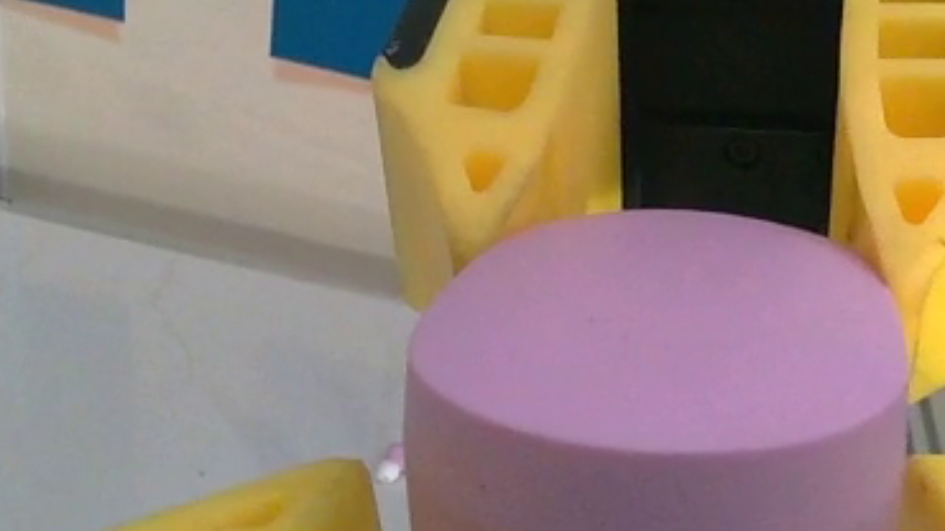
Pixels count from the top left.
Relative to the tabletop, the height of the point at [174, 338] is 0.0 cm.
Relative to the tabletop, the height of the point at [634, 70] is 35.3 cm.
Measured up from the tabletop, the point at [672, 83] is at 35.3 cm.
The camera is 41.1 cm above the tabletop.
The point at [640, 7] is 36.4 cm above the tabletop.
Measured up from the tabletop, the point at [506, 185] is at 36.0 cm.
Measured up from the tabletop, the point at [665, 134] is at 34.4 cm.
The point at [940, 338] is 35.7 cm above the tabletop.
